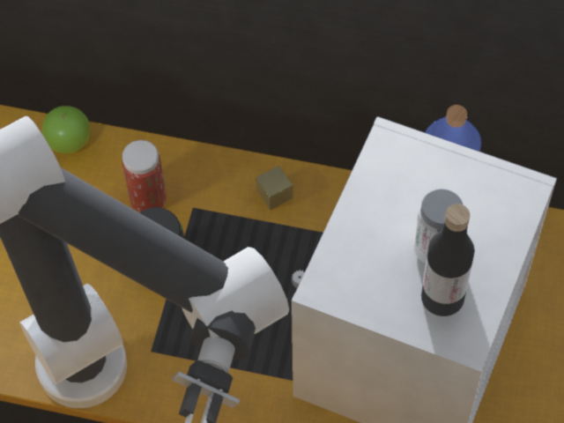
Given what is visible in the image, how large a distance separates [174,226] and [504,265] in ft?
1.839

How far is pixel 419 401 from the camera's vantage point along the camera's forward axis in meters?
2.149

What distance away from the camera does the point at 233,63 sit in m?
2.829

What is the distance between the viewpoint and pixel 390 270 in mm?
2057

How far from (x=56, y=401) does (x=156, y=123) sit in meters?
0.903

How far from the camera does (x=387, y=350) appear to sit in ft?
6.711

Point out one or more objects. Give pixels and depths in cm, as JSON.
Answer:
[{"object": "bottle", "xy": [448, 264], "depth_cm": 189.6}]

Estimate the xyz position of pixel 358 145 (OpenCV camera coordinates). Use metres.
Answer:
(0.153, -0.132, 2.984)

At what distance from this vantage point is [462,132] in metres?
2.240

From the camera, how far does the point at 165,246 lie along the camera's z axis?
1.991m

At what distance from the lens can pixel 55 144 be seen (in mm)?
2511

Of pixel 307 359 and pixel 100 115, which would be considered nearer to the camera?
pixel 307 359

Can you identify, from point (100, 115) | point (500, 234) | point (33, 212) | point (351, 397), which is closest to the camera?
point (33, 212)

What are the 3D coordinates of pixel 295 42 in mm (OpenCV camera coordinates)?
(25, -310, 2726)

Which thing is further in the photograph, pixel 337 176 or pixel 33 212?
pixel 337 176

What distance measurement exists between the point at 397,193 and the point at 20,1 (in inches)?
40.35

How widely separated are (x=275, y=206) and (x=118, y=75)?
615 mm

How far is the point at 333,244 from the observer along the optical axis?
2.079 m
